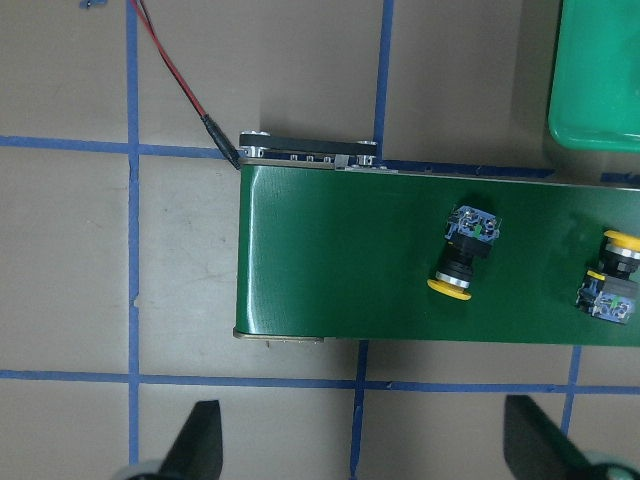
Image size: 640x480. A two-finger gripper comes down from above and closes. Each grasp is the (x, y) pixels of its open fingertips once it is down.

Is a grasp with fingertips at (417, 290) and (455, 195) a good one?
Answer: No

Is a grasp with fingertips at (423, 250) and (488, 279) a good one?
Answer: Yes

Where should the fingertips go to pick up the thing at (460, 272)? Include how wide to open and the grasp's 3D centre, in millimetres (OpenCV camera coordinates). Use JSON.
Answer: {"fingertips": [[433, 294], [491, 208]], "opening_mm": 90, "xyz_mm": [122, 9, 407]}

